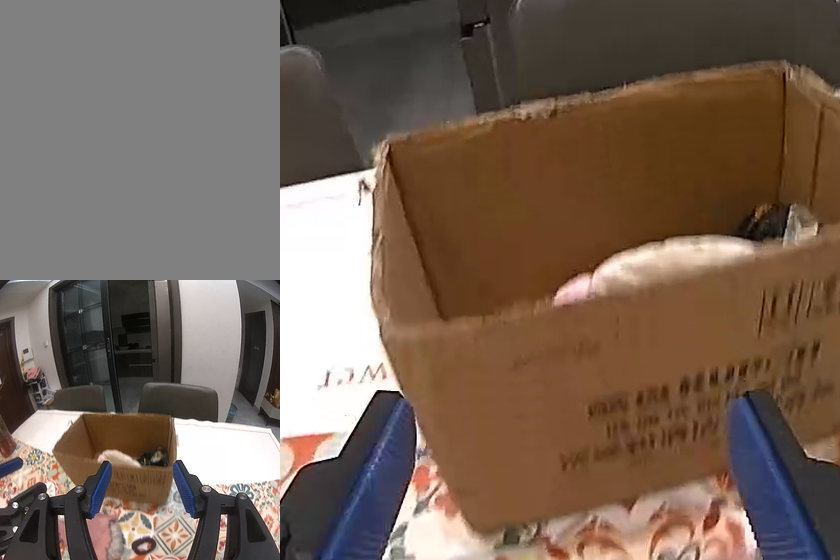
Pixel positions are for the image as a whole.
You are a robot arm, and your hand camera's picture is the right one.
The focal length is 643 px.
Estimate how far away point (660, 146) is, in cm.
35.0
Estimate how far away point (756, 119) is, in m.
0.35
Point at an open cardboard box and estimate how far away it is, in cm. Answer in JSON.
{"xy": [662, 366], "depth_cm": 23.9}
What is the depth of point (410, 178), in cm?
32.6
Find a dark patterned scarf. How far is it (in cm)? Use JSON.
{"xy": [776, 221], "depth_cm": 32.7}
